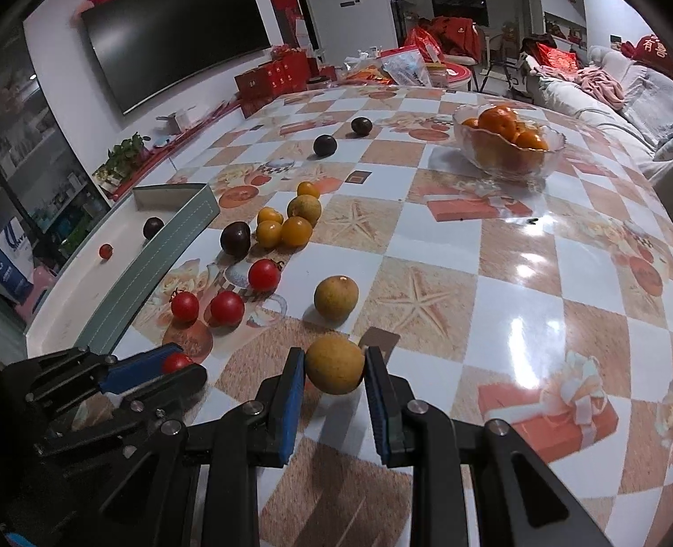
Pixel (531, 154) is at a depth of 173 mm.
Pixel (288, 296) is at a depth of 181 mm.
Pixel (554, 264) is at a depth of 153 mm.
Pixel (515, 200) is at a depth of 202 mm.
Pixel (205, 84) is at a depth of 1815 mm.
